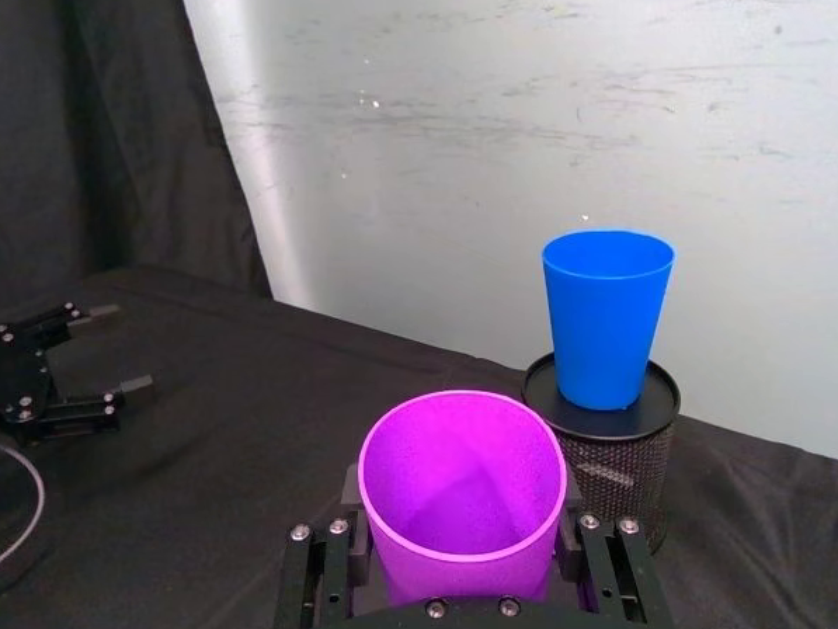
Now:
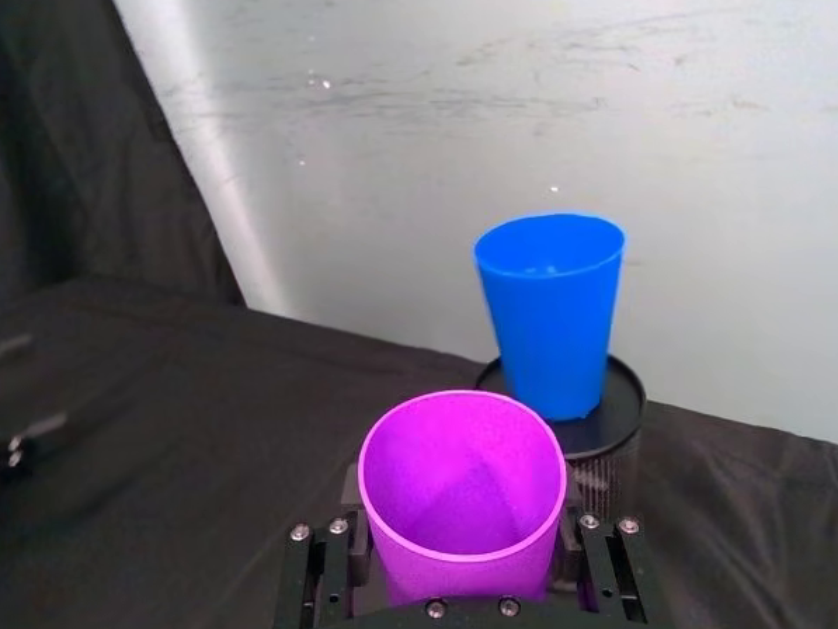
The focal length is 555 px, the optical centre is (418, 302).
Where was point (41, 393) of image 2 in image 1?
[99, 368]
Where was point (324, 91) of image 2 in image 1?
[373, 111]
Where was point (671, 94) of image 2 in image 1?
[703, 137]
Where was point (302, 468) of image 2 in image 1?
[349, 450]
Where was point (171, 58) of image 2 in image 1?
[229, 69]
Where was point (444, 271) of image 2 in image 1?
[471, 288]
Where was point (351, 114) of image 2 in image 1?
[397, 133]
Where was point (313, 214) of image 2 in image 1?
[350, 224]
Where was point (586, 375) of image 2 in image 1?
[630, 370]
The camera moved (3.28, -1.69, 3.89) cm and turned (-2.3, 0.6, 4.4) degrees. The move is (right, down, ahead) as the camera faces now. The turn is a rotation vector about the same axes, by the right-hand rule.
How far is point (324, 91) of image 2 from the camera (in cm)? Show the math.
In image 1: (373, 111)
Lens distortion: small
With the camera's turn undone = (373, 111) rotated by (2.3, -0.6, -4.4) degrees = (351, 90)
Parallax in x = 351 - 324 = 27 px
Pixels from centre = 351 - 418 = -67 px
Depth = (focal length * move right - pixels from centre * move ahead) / parallax = (555 * 3.28 - (-67) * 3.89) / 27 = (1820.4 - (-260.63)) / 27 = 2081.03 / 27 = 77.1 cm
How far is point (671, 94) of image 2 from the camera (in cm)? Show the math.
In image 1: (703, 137)
Lens distortion: small
With the camera's turn undone = (703, 137) rotated by (2.3, -0.6, -4.4) degrees = (685, 92)
Parallax in x = 685 - 671 = 14 px
Pixels from centre = 685 - 418 = 267 px
Depth = (focal length * move right - pixels from centre * move ahead) / parallax = (555 * 3.28 - 267 * 3.89) / 14 = (1820.4 - 1038.63) / 14 = 781.77 / 14 = 55.8 cm
